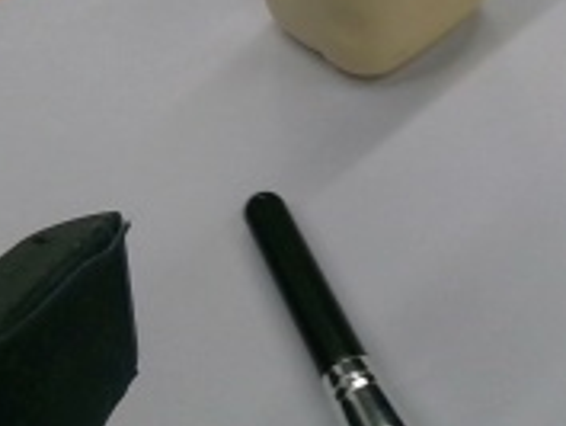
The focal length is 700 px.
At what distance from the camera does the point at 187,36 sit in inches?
13.66

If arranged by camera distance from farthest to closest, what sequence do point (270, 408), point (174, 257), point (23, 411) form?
point (174, 257), point (270, 408), point (23, 411)

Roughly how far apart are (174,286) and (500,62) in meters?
0.163

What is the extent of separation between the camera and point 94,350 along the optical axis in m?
0.088

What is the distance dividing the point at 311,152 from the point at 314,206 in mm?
28

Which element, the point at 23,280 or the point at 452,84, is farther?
the point at 452,84

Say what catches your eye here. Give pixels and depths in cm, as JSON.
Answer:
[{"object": "brush", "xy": [334, 334], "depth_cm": 22.2}]

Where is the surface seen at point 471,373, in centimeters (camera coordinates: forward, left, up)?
(21.8, -6.1, -5.1)

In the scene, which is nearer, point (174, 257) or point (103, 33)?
point (174, 257)

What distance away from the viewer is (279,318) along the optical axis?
0.809ft

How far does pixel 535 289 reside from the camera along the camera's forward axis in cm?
22.7

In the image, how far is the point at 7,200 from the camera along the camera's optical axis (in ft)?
1.028

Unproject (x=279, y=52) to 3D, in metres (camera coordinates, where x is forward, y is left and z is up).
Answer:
(0.324, 0.001, 0.074)

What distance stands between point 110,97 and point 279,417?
0.179 meters

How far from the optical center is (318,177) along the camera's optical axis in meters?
0.278

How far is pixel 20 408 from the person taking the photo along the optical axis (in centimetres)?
7.3

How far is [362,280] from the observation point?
24.7cm

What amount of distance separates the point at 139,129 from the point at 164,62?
1.63 inches
